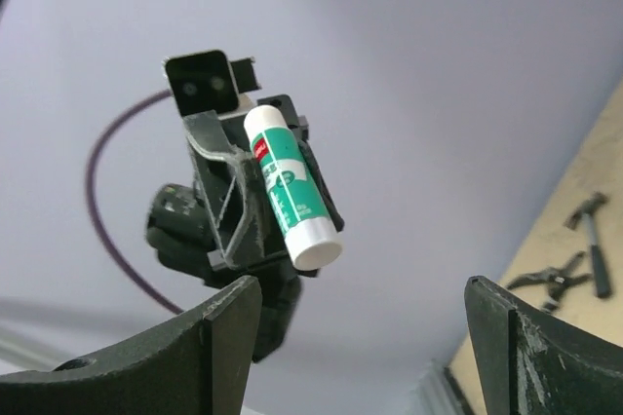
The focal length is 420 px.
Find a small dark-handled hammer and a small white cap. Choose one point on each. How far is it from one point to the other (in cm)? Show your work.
Small dark-handled hammer: pixel (585, 213), depth: about 59.9 cm
Small white cap: pixel (312, 238), depth: about 15.7 cm
Difference in the image plane: about 33.2 cm
Depth difference = 59.9 - 15.7 = 44.2 cm
Total distance = sqrt(difference in the image plane^2 + depth difference^2) = sqrt(33.2^2 + 44.2^2) = 55.3 cm
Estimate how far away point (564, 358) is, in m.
0.078
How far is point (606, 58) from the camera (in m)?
0.727
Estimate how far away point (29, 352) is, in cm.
74.6
